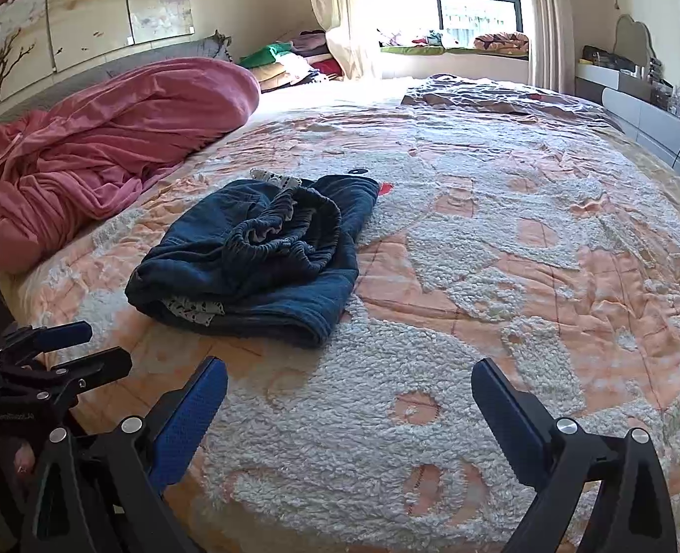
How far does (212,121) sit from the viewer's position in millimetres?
796

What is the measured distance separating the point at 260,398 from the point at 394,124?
648 millimetres

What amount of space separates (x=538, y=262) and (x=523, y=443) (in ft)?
0.70

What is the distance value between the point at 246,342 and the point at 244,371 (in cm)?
2.5

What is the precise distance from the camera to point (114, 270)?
0.32 meters

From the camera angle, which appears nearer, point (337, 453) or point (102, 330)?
point (337, 453)

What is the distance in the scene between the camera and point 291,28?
2179 millimetres

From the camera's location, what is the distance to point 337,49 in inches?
82.76

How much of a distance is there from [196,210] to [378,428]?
25.9 cm

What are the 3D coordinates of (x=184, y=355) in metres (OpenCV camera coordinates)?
(-0.120, 0.060, 0.206)

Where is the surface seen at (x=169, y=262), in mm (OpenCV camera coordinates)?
(-128, -11, 202)

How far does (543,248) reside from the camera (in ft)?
0.79

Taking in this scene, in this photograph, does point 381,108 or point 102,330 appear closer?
point 102,330

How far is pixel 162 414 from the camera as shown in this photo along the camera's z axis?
0.07 metres

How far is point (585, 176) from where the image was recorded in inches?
13.05

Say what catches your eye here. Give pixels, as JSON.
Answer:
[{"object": "crumpled brown cover", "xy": [496, 94]}]

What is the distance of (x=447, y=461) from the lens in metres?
0.12

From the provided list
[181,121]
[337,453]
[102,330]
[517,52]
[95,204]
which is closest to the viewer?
[337,453]
